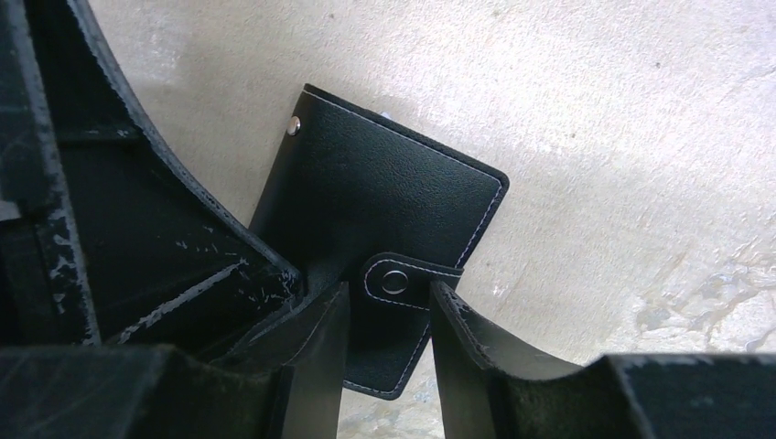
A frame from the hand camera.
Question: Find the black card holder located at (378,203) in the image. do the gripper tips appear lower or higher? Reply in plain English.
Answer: In the image, the gripper tips appear lower than the black card holder located at (378,203).

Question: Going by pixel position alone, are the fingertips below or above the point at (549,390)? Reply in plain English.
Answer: In the image, the fingertips are above the point at (549,390).

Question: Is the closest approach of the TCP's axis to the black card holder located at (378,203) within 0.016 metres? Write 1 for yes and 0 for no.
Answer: 0

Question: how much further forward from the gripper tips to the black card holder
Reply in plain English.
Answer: I'd say 0.022 metres.

